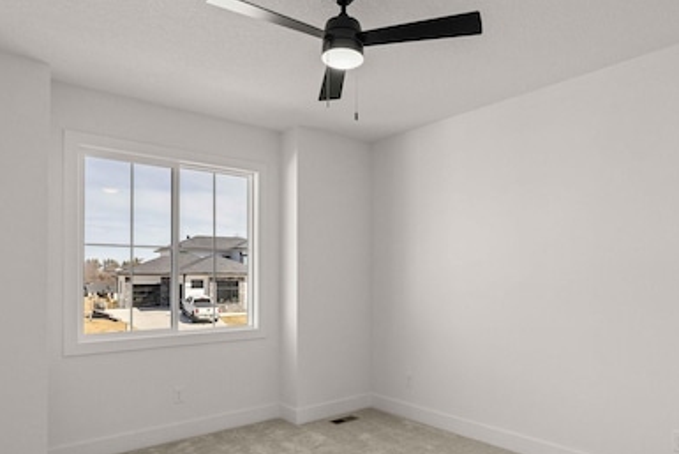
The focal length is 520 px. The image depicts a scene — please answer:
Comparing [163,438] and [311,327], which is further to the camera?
[311,327]

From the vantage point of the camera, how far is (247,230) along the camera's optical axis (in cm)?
466

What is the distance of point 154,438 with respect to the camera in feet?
12.5

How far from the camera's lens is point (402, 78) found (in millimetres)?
3541

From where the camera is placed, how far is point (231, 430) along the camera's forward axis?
13.7 feet

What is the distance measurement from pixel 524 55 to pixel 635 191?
1055 millimetres

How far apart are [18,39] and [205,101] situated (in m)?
1.24

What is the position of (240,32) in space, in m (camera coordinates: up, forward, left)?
(1.03, 2.94, 0.52)

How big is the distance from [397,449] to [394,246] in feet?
6.04

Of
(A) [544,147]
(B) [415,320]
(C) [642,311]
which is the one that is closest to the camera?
(C) [642,311]

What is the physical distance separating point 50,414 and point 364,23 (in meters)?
3.17

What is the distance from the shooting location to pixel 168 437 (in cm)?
389

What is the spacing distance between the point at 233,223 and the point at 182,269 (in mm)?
607

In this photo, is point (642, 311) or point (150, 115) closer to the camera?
point (642, 311)

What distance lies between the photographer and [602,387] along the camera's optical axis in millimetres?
3141

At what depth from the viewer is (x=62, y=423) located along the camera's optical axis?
3498mm

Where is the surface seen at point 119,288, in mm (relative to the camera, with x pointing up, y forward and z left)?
(-478, 3946, 1644)

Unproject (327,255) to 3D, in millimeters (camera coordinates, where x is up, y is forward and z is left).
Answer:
(-270, 4706, 103)

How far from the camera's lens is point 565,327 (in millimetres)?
3381

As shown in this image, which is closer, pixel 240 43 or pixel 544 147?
pixel 240 43

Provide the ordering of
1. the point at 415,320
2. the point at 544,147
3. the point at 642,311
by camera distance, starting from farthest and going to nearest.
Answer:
the point at 415,320
the point at 544,147
the point at 642,311

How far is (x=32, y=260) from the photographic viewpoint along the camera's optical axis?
10.6ft

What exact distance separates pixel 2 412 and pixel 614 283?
376 cm
